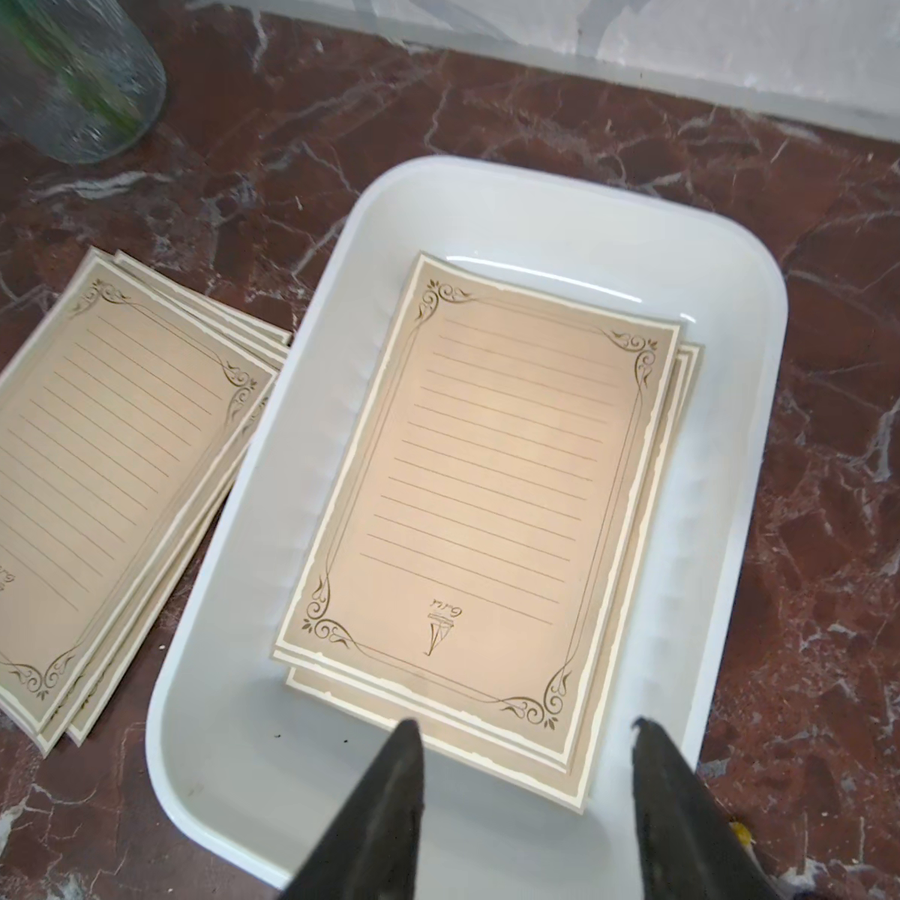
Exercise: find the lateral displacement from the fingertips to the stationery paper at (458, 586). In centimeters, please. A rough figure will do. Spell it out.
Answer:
four centimetres to the left
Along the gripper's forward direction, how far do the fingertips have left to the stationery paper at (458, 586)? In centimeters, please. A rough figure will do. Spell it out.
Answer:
eighteen centimetres
